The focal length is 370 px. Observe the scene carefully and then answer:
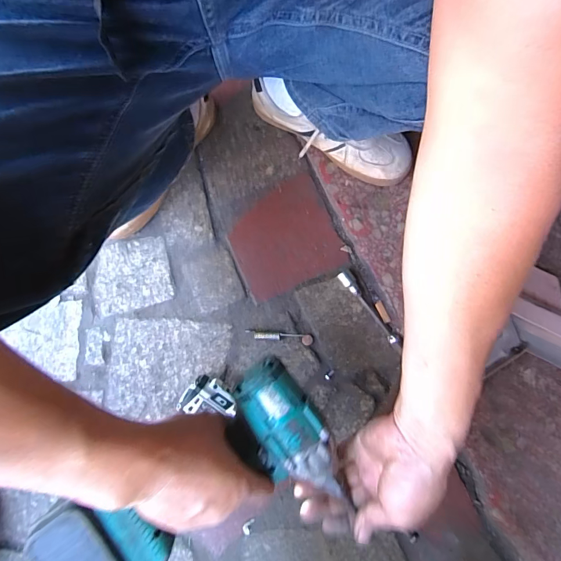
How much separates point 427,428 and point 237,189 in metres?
0.421

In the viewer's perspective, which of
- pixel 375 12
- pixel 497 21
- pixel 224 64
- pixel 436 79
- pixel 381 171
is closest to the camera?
pixel 497 21

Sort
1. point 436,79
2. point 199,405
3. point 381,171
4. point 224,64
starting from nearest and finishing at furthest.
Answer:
point 436,79
point 224,64
point 199,405
point 381,171

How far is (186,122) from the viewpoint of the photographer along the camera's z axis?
18.21 inches

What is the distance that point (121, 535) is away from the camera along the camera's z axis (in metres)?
0.294

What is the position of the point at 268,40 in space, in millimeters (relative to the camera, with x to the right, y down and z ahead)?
(-11, -216, 330)

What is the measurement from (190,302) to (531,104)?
18.19 inches

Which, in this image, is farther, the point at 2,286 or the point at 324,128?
the point at 324,128

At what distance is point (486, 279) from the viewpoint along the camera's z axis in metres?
0.234

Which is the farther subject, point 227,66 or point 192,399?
point 192,399

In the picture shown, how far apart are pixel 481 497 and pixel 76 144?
61.4 cm

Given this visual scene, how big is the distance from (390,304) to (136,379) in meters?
0.386

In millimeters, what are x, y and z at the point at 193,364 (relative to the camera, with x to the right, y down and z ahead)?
(-126, 123, 531)

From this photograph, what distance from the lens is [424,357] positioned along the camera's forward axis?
0.281 meters

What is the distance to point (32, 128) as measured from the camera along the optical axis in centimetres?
24.0

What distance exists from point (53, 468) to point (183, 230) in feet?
1.305

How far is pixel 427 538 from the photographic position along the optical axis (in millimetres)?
490

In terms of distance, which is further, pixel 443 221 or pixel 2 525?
pixel 2 525

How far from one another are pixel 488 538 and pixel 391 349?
275 mm

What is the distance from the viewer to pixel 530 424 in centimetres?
50.8

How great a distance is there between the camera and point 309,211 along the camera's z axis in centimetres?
56.0

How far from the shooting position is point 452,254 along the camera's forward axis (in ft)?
0.779

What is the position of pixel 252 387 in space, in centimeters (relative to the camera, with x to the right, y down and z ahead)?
(-2.5, 9.5, 32.6)
